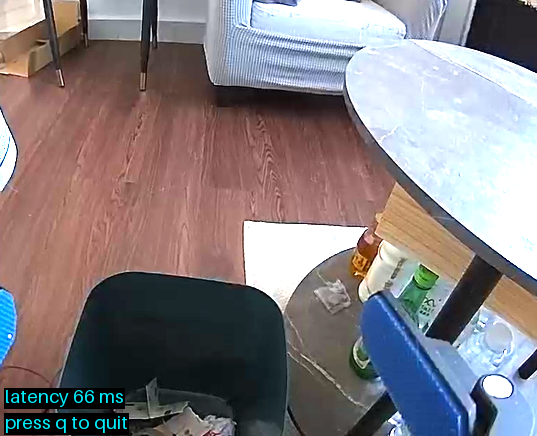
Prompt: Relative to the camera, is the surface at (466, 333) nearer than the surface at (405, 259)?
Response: Yep.

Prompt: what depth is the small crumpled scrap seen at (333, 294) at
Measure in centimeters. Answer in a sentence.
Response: The distance from the camera to the small crumpled scrap seen at (333, 294) is 70.4 cm.

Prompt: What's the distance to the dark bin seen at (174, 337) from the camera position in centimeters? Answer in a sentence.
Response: The dark bin seen at (174, 337) lies at roughly 56.7 cm from the camera.

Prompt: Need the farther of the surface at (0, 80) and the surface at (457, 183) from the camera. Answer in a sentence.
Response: Of the surface at (0, 80) and the surface at (457, 183), the camera is farther from the surface at (0, 80).

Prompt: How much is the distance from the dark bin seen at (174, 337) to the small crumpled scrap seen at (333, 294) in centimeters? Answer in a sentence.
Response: The dark bin seen at (174, 337) and the small crumpled scrap seen at (333, 294) are 27.1 cm apart.

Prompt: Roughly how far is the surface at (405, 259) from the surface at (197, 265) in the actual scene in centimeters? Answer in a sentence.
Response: The estimated distance from the surface at (197, 265) to the surface at (405, 259) is 43.8 cm.

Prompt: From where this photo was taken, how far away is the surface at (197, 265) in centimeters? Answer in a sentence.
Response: Looking through the camera, the surface at (197, 265) is about 88.0 cm away.

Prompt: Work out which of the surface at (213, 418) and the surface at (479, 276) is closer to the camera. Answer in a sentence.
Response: Looking at the surface at (213, 418) and the surface at (479, 276), the camera sits closer to the surface at (479, 276).

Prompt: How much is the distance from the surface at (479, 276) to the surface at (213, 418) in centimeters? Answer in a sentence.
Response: Going straight from the surface at (479, 276) to the surface at (213, 418) covers 47.2 cm.

